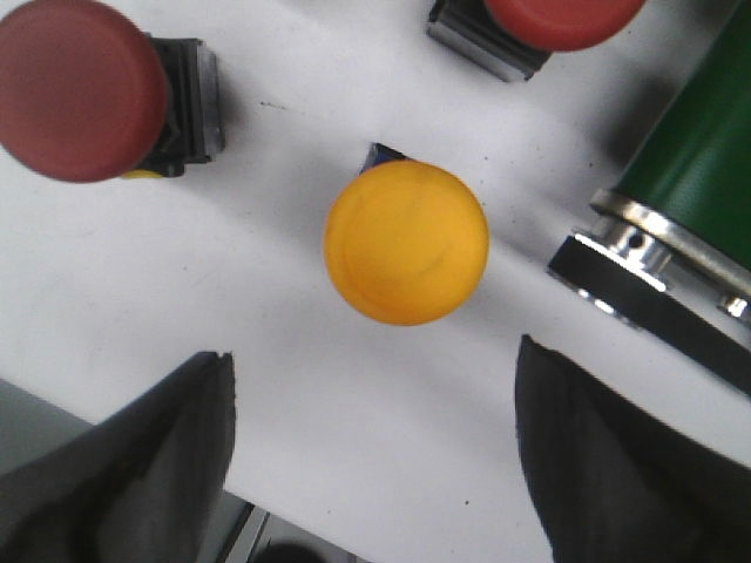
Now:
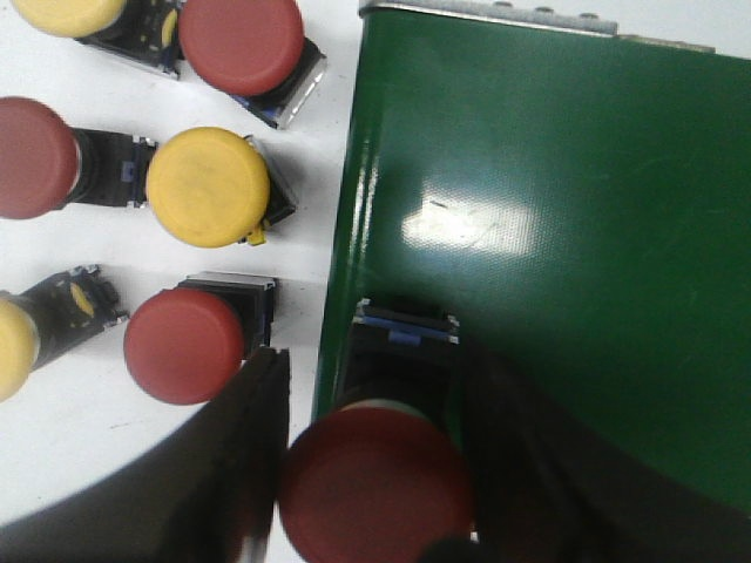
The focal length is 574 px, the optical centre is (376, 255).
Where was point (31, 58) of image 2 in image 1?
out of view
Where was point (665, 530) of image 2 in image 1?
on the gripper
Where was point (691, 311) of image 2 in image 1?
out of view
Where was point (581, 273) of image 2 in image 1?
out of view
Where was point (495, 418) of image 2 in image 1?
on the gripper
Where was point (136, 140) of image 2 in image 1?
out of view
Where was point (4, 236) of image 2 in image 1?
out of view
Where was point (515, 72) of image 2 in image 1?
out of view
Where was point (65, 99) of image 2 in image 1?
out of view
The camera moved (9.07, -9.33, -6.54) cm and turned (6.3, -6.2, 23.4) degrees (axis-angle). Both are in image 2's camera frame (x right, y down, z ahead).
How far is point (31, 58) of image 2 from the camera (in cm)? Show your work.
Same point in image 1: out of view, so can't triangulate
Estimated depth ≈ 25.2 cm
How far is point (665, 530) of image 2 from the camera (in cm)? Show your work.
Same point in image 1: it moves with the camera, so can't triangulate
Estimated depth ≈ 6.1 cm
